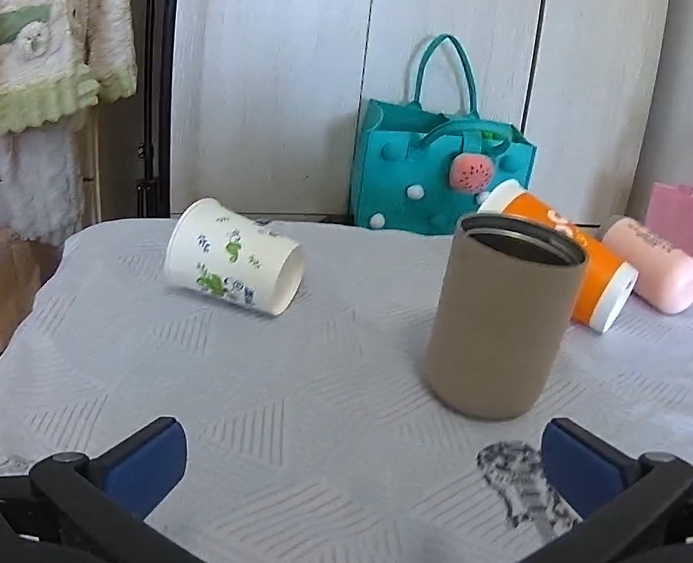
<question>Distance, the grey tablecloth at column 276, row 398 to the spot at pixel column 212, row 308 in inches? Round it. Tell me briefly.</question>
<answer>Around 4 inches.</answer>
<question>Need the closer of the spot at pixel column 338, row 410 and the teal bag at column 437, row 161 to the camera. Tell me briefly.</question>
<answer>The spot at pixel column 338, row 410, it seems.</answer>
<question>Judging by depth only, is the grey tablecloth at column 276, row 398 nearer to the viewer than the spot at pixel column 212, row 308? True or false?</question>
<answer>true</answer>
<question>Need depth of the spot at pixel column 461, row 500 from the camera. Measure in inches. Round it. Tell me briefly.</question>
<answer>Roughly 10 inches.</answer>
